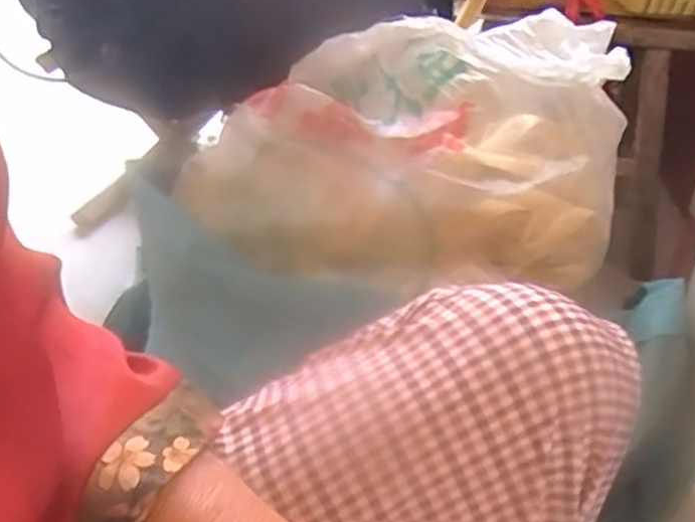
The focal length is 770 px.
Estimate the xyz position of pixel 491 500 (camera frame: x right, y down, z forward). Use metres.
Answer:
(0.063, 0.105, 0.335)

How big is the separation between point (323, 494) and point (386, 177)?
0.412m

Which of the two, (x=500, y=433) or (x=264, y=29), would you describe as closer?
(x=500, y=433)

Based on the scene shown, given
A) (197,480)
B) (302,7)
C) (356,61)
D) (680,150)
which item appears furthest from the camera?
(680,150)

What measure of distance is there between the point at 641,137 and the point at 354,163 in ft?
1.808

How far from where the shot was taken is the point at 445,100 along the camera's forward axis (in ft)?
2.308

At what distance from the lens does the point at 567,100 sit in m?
0.737

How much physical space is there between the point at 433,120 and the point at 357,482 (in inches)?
16.93

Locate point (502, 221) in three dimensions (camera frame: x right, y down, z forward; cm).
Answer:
(13.9, -3.5, 68.7)

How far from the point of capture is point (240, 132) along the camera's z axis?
752 millimetres

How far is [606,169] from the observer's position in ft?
2.508

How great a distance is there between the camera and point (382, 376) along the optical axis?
357 millimetres

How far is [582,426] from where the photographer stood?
0.335 meters

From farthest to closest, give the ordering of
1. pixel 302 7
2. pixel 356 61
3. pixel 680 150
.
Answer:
pixel 680 150 → pixel 302 7 → pixel 356 61

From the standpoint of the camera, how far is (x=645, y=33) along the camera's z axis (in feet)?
3.109

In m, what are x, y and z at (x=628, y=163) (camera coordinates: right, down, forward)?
(0.376, -0.131, 1.022)

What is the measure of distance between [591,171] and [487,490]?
1.487 ft

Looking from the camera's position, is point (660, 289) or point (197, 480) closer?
point (197, 480)

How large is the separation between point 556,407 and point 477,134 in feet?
1.427

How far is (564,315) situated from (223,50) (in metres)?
0.645

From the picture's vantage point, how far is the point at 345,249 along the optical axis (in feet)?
2.356

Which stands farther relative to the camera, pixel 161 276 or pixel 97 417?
pixel 161 276

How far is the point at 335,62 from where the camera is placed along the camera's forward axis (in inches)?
28.70
